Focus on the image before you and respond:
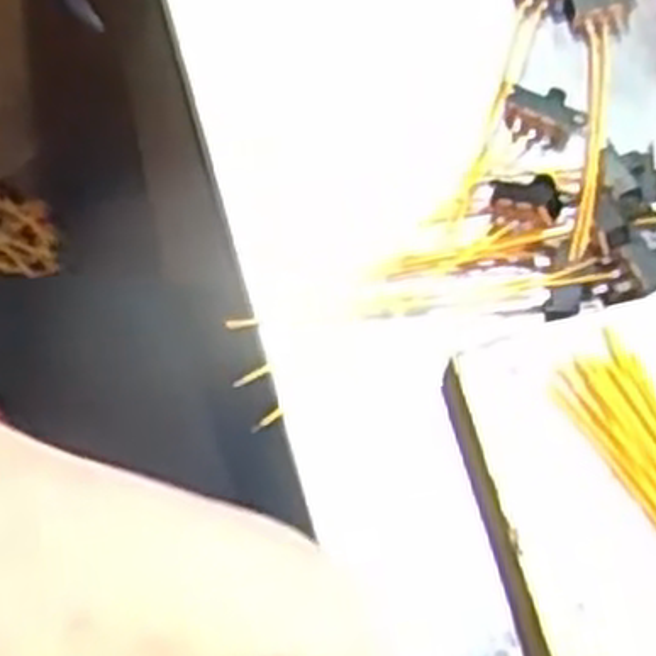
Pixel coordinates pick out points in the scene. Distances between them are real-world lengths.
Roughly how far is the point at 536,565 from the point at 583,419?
34 millimetres

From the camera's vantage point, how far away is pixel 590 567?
27.6 cm

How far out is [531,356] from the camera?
0.951 ft

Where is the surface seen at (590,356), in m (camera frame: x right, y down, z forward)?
(0.059, 0.007, 0.288)

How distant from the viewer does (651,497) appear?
0.278 metres

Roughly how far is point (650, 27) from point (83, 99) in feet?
2.044

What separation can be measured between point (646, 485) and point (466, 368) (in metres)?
0.047

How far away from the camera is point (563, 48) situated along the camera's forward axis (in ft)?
1.129

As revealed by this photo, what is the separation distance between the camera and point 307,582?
21.5 centimetres

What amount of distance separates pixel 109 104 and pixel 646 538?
705 millimetres

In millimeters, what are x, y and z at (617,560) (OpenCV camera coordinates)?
(63, 51, 276)

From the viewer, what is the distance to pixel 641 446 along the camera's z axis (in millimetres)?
281

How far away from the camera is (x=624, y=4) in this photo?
335 millimetres

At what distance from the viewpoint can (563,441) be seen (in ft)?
0.928

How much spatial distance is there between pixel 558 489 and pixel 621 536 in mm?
17

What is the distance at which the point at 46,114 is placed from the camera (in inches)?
35.79

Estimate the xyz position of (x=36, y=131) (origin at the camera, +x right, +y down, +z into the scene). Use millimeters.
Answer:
(-215, -145, 926)
